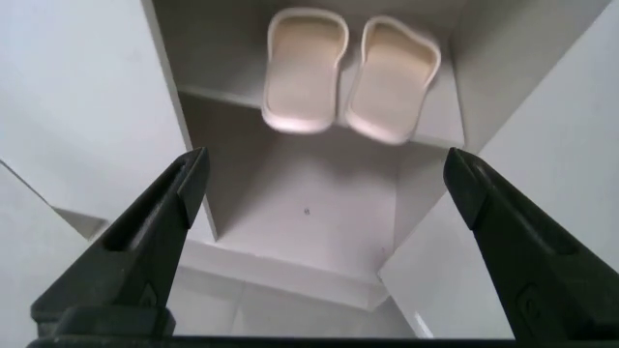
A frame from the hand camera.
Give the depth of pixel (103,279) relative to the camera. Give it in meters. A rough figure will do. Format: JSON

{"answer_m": 0.06}

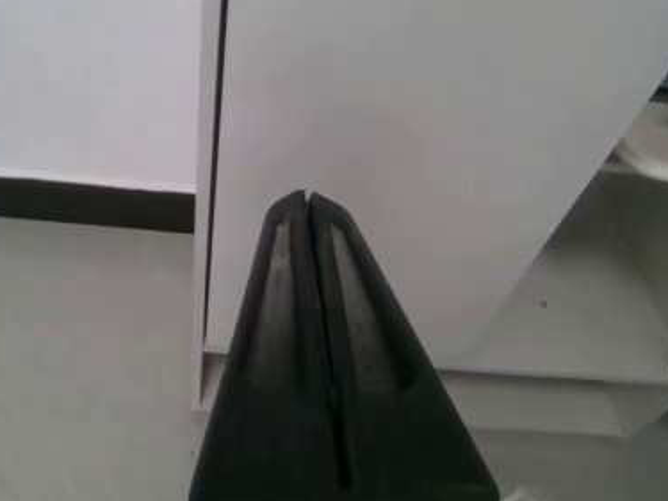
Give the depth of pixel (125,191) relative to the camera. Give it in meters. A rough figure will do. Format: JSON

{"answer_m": 0.45}

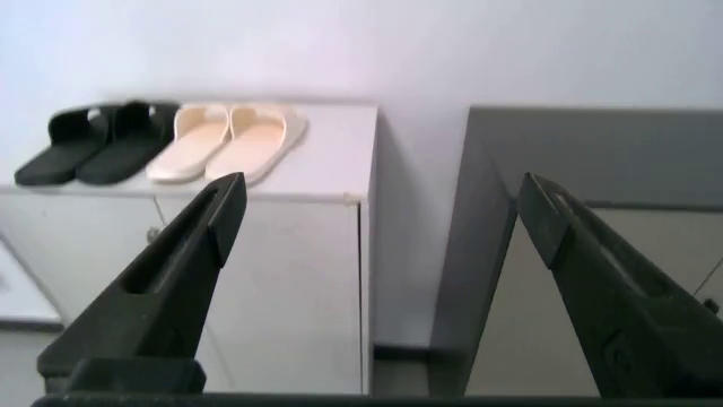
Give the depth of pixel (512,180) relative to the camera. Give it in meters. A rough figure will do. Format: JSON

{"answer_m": 0.35}

